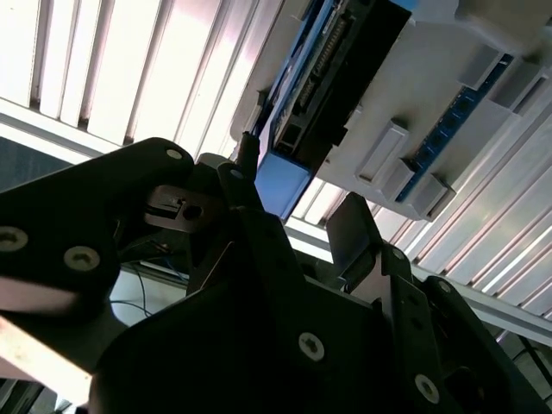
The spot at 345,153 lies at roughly 29.8 centimeters from the camera.
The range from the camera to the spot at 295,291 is 7.4 centimeters.
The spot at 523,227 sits 34.9 centimeters from the camera.
